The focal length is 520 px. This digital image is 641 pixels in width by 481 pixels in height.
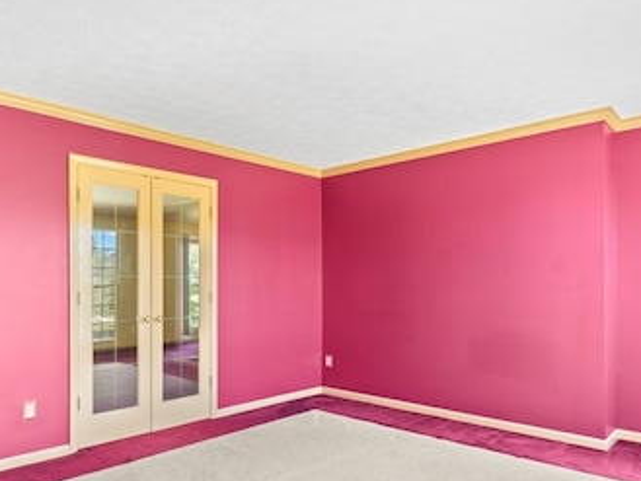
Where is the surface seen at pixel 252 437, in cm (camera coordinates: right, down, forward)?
(-59, 166, 420)

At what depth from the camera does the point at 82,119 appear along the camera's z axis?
3.88 meters

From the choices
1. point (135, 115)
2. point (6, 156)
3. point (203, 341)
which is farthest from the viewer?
point (203, 341)

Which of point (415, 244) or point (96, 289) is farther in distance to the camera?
point (415, 244)

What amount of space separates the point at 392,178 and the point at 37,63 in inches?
143

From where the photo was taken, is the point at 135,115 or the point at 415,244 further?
the point at 415,244

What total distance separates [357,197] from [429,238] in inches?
38.6

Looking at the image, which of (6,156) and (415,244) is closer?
(6,156)

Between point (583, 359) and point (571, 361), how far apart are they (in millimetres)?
86

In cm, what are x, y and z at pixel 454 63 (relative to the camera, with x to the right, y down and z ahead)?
(77, -106, 343)

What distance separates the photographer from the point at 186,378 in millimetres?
4606

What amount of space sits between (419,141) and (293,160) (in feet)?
4.43

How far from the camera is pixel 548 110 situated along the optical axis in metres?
4.45

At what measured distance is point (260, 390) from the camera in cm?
533

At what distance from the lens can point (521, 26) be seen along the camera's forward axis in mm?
3002

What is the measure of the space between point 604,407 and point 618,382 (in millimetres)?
391

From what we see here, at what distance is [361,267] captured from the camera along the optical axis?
5833mm

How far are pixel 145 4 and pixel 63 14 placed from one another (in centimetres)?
43

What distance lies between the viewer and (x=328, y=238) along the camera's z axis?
6.15 metres

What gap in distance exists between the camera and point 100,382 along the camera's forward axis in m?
3.87

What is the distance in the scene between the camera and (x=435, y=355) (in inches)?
206

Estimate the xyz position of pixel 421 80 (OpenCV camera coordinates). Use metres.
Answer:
(0.63, -1.04, 3.68)

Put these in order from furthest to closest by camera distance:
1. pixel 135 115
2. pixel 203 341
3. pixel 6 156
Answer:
1. pixel 203 341
2. pixel 135 115
3. pixel 6 156
